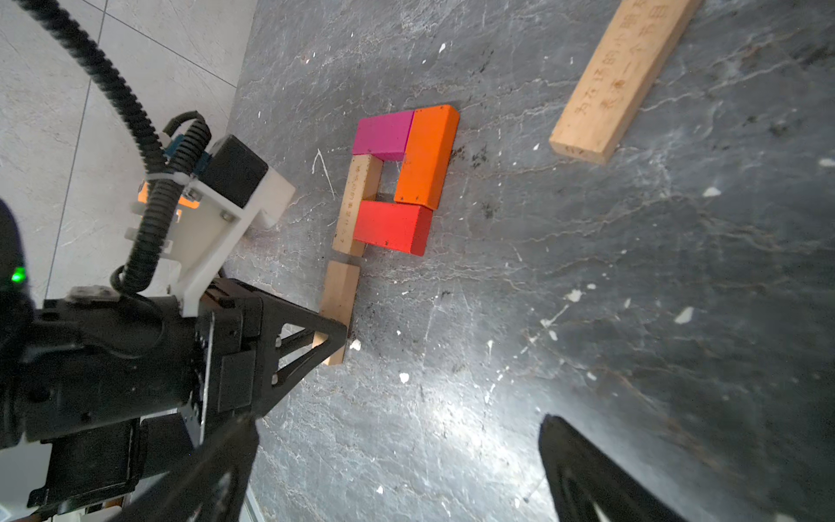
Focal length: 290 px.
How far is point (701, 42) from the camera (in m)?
0.120
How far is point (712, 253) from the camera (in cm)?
11.1
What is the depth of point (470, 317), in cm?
17.3
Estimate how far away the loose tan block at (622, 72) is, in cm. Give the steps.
Physical size ~ 2.8 cm
Edges: (593, 55), (650, 88)
Size in pixels = sqrt((650 - 593)**2 + (88 - 55)**2) = 66 px
Distance = focal length * physical size / size in pixels = 290 * 2.8 / 66 = 12.3 cm
